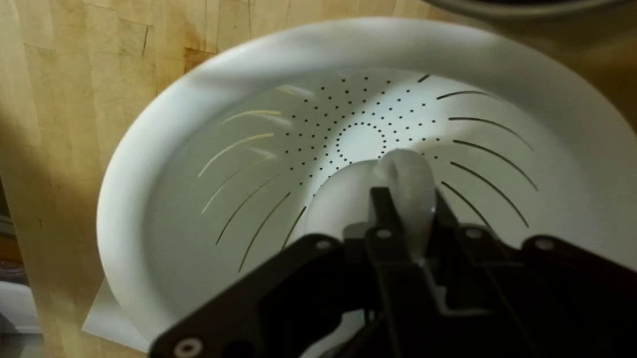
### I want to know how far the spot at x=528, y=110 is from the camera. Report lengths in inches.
About 6.7 in.

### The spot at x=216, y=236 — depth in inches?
About 11.7 in.

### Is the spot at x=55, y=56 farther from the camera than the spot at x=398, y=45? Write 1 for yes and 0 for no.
1

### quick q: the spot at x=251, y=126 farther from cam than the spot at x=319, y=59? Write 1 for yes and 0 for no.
1

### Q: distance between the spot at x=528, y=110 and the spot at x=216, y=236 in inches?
About 8.4 in.

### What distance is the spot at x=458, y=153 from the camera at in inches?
About 12.7 in.

